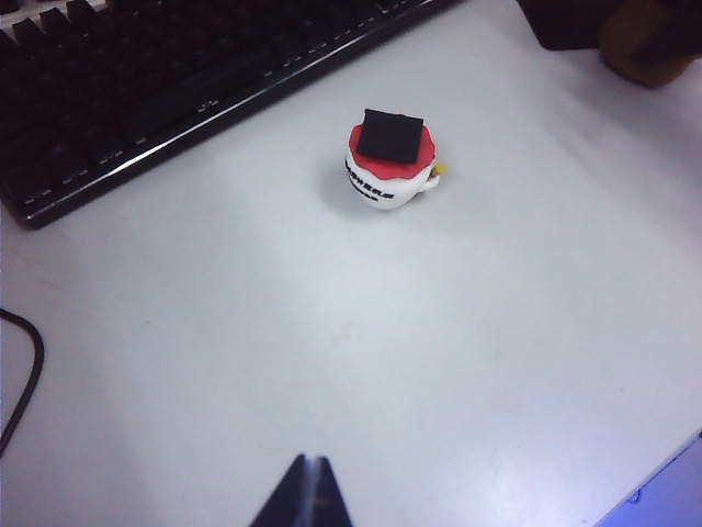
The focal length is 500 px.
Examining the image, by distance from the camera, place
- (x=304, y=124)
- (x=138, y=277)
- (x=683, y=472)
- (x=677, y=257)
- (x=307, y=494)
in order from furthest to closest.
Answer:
(x=304, y=124)
(x=677, y=257)
(x=138, y=277)
(x=683, y=472)
(x=307, y=494)

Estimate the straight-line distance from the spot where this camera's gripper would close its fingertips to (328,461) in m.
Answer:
0.17

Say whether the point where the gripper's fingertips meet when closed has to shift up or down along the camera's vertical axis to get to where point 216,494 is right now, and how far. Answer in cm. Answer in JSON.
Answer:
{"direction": "down", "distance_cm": 7.2}

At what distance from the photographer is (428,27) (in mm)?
430

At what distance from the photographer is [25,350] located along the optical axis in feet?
0.89

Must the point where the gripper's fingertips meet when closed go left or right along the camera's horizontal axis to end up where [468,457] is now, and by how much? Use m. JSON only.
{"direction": "right", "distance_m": 0.064}

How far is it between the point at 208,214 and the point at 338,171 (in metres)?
0.09

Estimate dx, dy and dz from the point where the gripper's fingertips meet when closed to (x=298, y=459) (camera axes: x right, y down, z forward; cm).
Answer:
(-2.1, 5.9, 15.4)

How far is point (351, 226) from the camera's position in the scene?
1.055 feet

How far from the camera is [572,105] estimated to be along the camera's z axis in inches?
15.33

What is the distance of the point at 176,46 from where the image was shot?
1.114 feet

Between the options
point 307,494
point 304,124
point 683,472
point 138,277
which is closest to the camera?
point 307,494

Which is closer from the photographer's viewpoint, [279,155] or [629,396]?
[629,396]

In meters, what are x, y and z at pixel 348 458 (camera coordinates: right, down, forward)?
(-0.006, 0.097, 0.250)

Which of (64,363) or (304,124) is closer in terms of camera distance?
(64,363)

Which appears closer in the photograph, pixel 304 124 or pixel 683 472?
pixel 683 472

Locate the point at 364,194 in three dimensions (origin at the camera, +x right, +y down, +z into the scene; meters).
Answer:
(0.003, -0.043, 0.309)

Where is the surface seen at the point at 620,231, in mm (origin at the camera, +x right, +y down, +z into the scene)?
(171, -22, 330)

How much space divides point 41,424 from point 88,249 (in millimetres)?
104

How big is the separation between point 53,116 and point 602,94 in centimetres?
39.5

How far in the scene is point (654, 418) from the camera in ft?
0.88

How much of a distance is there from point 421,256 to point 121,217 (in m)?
0.19

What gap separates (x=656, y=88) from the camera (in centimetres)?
40.5

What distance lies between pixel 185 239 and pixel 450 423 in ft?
0.63

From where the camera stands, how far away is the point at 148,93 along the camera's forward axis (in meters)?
0.32

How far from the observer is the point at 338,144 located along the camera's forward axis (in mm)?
358

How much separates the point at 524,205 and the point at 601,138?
0.309 feet
